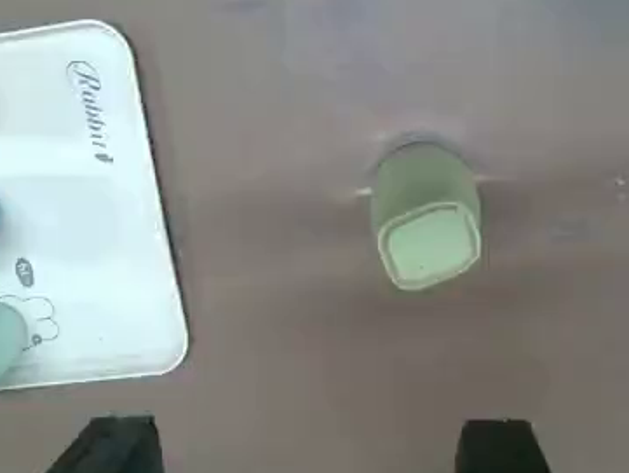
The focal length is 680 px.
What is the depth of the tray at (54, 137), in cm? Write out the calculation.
Physical size ≈ 30.9 cm
Opposite edges: (1, 33), (70, 382)
Size in pixels = √((70 − 1)² + (382 − 33)²) = 356 px
Depth = focal length × physical size ÷ size in pixels = 680 × 30.9 ÷ 356 = 59.0 cm
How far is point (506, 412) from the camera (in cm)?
59.1
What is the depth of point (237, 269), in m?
0.581
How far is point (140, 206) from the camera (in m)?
0.574
